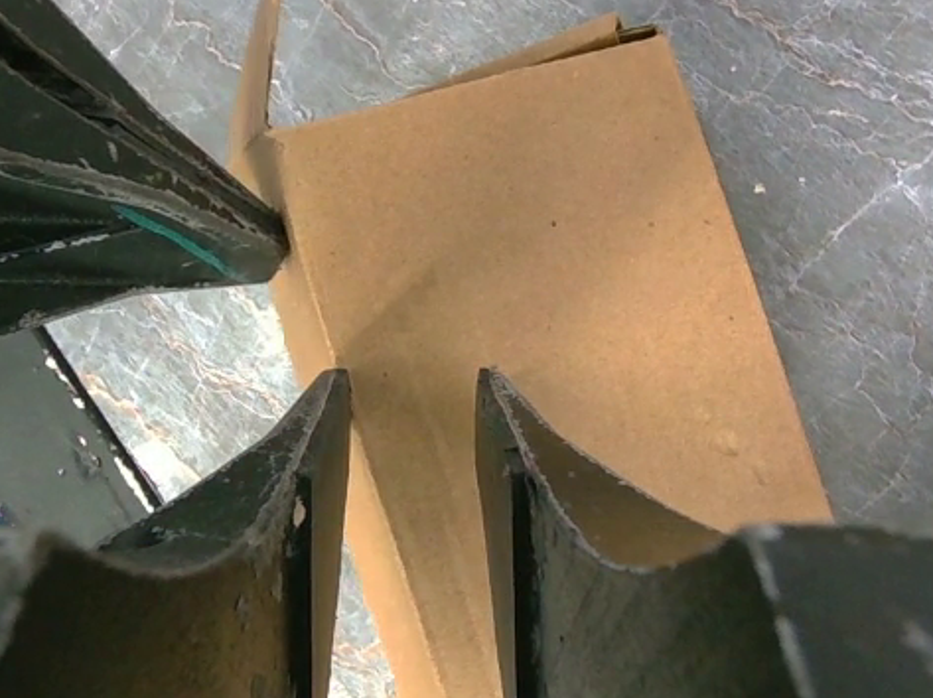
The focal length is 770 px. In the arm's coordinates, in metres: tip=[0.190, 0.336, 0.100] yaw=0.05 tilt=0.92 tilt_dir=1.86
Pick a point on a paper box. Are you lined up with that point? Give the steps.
Paper box: at (519, 217)
Spot straight below the gripper: (414, 389)
Gap right in the image ≈ 0.020 m
Gap up in the image ≈ 0.034 m
Image right, in the arm's axes = (cos(yaw), sin(yaw)) = (cos(0.05), sin(0.05)) = (0.999, 0.050)
Image up, in the arm's axes = (-sin(yaw), cos(yaw)) = (-0.050, 0.999)
Move = gap right × image right + gap up × image up = 0.020 × (0.999, 0.050) + 0.034 × (-0.050, 0.999) = (0.018, 0.035) m
Goal = tip + move = (0.190, 0.336) + (0.018, 0.035) = (0.208, 0.371) m
Distance to move = √(0.018² + 0.035²) = 0.039 m
Lined up (within 0.02 m)? 0.039 ≥ 0.02, so no
